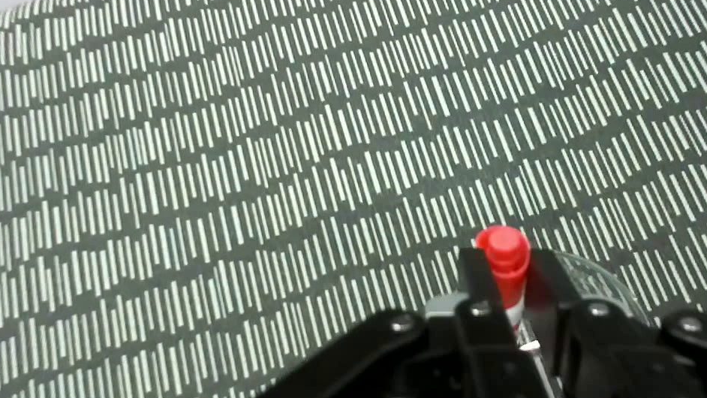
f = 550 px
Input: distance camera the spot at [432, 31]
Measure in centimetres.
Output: 33.9 centimetres.
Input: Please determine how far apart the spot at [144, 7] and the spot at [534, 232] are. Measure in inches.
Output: 11.5 inches.
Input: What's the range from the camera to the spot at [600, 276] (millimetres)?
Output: 271 millimetres.
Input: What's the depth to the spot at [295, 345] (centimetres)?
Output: 29.3 centimetres.
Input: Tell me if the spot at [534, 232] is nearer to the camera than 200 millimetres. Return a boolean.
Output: False
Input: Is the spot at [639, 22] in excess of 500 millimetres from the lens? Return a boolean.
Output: False
